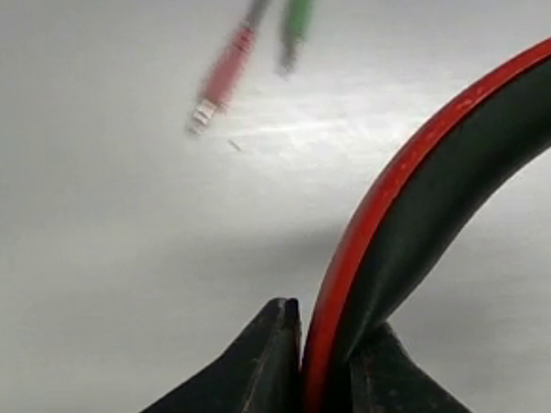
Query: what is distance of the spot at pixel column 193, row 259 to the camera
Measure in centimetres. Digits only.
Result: 28.3
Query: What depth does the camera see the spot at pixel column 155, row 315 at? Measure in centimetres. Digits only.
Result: 28.0
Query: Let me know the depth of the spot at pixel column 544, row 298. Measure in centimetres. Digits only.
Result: 30.0
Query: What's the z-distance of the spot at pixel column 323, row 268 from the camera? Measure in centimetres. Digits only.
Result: 28.9
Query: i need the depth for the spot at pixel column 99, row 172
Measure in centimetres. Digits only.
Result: 28.1
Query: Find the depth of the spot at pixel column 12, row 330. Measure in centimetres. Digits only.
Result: 27.3
